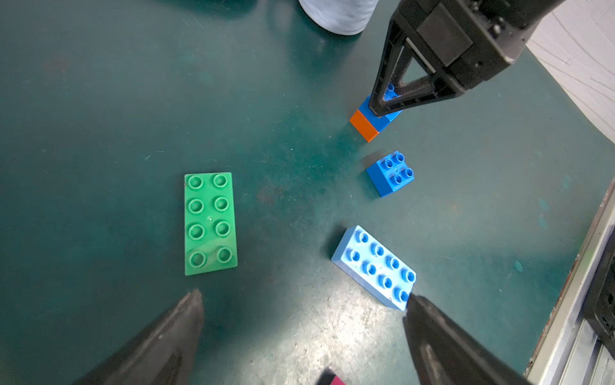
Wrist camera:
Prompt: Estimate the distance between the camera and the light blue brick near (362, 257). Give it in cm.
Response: Depth: 16.7 cm.

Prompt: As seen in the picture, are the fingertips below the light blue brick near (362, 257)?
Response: Yes.

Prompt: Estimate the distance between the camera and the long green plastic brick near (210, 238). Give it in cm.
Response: Depth: 14.4 cm.

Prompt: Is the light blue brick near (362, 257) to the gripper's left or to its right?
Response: Should be right.

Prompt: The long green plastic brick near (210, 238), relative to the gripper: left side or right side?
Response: Hmm, left.

